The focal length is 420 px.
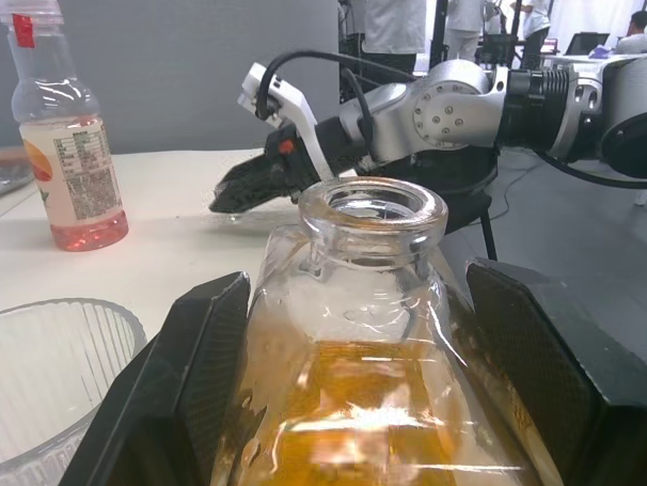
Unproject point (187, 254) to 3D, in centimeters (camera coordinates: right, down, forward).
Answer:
(-11.3, 1.0, 35.0)

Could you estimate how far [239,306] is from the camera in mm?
86

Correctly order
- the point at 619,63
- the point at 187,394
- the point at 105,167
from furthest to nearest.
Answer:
the point at 105,167
the point at 619,63
the point at 187,394

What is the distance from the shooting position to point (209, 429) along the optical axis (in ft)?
0.210

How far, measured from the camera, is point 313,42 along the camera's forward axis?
1.994 ft

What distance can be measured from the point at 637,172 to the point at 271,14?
0.500 metres

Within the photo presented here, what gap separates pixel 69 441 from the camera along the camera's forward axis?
9.3 centimetres

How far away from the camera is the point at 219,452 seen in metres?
0.066

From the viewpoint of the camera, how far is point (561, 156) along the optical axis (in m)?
0.304

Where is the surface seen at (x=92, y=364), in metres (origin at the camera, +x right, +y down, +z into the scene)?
(-0.082, 0.043, 0.148)

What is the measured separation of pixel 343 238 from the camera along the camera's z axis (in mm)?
81

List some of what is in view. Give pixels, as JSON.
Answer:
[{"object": "bottle", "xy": [357, 348]}]

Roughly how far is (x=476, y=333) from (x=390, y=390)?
2.5 cm

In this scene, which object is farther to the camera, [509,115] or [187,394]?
[509,115]

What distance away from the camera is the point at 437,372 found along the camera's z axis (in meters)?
0.073

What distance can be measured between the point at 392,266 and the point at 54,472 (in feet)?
0.287

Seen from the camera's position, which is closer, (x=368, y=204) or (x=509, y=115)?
(x=368, y=204)

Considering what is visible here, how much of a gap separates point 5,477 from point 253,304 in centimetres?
6.3
